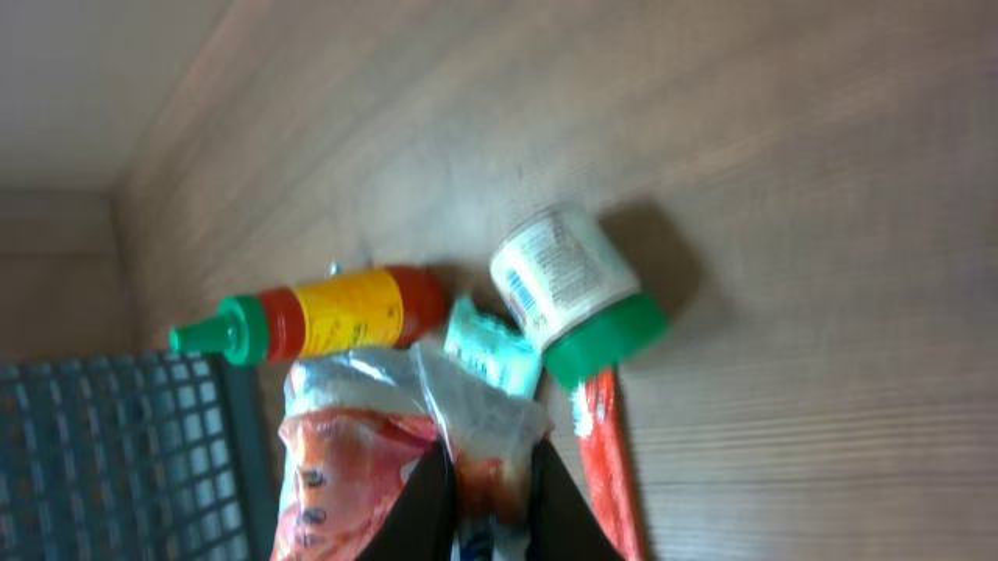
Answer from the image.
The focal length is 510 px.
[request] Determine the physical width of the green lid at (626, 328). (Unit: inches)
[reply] roughly 1.0 in
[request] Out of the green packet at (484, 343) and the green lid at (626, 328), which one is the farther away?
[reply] the green packet
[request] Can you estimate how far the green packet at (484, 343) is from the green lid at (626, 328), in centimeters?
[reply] roughly 11.7 cm
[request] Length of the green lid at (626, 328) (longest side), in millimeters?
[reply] roughly 63 mm
